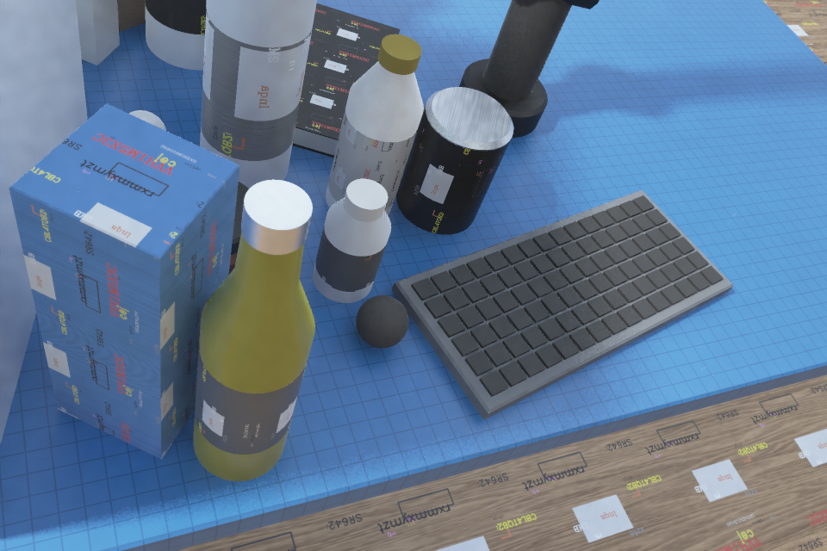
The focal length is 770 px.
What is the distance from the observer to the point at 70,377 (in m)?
0.452

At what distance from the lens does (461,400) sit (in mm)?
573

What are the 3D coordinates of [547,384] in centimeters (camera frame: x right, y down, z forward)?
(10.4, 8.4, 59.2)

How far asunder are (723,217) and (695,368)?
21.1 cm

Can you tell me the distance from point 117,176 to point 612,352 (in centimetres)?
42.6

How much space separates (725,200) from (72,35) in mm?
638

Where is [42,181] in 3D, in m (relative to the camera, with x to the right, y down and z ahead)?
(-0.167, -0.042, 0.344)

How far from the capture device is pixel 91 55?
690 millimetres

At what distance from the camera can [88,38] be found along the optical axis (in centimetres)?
67.7

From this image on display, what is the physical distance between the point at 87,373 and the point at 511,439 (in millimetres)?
294

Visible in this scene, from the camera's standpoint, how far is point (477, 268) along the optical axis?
637 millimetres

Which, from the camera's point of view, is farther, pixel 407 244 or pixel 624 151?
pixel 624 151

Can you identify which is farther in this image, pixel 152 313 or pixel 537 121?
pixel 537 121

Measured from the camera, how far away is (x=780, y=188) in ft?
2.782

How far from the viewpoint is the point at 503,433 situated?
565 mm

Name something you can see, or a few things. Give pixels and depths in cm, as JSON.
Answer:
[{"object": "ball", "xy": [382, 321], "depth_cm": 55.5}, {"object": "box", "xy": [126, 269], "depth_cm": 35.0}]

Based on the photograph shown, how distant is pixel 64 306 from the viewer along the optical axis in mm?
395

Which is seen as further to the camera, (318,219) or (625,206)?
(625,206)
